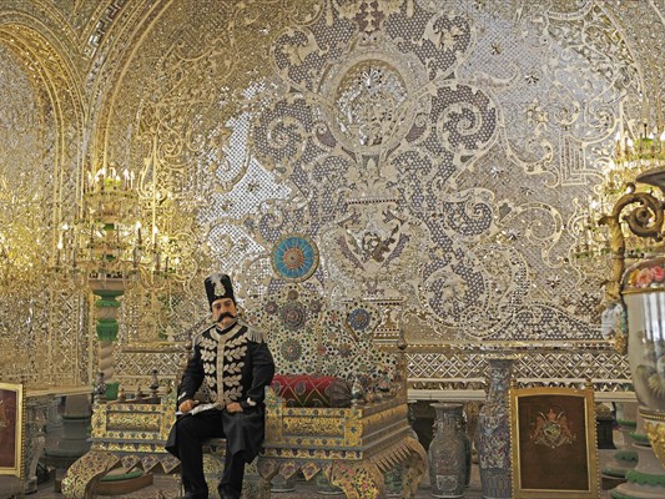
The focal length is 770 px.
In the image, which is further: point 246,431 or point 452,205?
point 452,205

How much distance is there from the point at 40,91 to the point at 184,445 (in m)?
5.47

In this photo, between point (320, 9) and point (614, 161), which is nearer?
point (614, 161)

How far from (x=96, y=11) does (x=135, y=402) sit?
506 centimetres

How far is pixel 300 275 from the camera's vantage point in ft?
27.9

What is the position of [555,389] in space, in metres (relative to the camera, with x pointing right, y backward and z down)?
(1.51, -5.22, 0.95)

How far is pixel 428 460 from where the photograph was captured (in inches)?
259

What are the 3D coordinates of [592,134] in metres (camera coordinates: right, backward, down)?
(2.65, -7.91, -1.18)

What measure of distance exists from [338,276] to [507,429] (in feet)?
9.70

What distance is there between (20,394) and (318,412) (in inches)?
85.4

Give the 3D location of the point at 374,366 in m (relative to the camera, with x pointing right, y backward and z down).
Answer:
(0.31, -5.57, 0.84)

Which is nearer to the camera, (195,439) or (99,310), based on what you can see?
(195,439)

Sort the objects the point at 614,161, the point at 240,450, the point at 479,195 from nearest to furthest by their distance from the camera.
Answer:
the point at 240,450
the point at 614,161
the point at 479,195

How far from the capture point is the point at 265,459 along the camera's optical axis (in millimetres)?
4590

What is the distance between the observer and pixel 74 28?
27.5ft

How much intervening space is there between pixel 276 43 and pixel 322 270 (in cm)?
273

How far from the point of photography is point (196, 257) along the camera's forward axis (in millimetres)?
8920

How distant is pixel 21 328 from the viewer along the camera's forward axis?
7.94 m

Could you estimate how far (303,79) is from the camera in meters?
8.80

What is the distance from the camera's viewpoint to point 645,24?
25.0ft

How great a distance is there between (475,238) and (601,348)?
1640 millimetres

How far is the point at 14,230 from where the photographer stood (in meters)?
7.88

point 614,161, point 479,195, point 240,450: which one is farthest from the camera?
point 479,195
